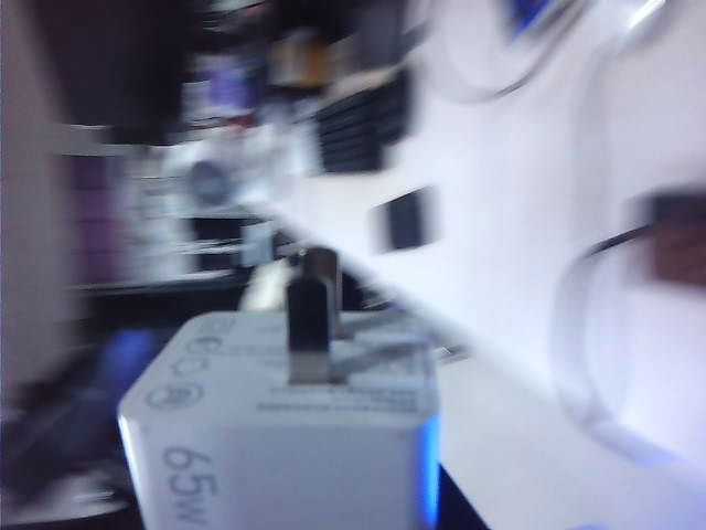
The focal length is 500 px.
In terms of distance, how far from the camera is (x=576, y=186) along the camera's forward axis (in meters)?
0.465

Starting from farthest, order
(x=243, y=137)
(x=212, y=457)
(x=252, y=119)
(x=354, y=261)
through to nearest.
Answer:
1. (x=243, y=137)
2. (x=252, y=119)
3. (x=354, y=261)
4. (x=212, y=457)

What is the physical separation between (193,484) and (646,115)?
43.3cm

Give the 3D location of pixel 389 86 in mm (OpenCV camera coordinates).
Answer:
(46, -267, 760)

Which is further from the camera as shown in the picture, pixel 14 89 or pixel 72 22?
pixel 14 89

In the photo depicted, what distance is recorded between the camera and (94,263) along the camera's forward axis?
490.1cm

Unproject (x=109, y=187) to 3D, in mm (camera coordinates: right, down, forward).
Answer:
(-2416, -739, 4878)

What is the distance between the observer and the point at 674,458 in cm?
38.9

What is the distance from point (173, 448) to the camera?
0.236 ft

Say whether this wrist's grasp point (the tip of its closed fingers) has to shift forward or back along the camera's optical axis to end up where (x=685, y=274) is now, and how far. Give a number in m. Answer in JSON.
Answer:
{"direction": "forward", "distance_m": 0.238}

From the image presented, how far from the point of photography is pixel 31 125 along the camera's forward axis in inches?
174.47

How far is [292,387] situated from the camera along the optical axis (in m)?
0.077

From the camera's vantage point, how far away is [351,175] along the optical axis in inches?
39.68

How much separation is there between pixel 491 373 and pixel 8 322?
209.03 inches

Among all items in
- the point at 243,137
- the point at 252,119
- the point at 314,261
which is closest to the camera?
the point at 314,261

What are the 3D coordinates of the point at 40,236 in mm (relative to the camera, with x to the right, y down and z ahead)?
(-2972, -249, 4694)

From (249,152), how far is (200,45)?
463 mm

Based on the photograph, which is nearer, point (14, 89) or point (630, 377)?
point (630, 377)

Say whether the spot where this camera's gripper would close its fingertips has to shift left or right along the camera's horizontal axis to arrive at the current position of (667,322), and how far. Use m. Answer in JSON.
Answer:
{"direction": "right", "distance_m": 0.246}

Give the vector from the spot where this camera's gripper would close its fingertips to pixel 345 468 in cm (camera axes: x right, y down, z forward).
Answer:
(0.7, -0.8, -2.4)

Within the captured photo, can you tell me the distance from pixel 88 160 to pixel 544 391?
517.1cm

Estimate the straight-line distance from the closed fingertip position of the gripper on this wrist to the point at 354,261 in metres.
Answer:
0.920

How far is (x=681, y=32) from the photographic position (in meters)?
0.366

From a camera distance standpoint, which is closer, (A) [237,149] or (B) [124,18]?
(B) [124,18]

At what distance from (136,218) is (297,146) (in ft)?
13.686

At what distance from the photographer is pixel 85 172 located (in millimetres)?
4775

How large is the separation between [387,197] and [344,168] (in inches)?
6.47
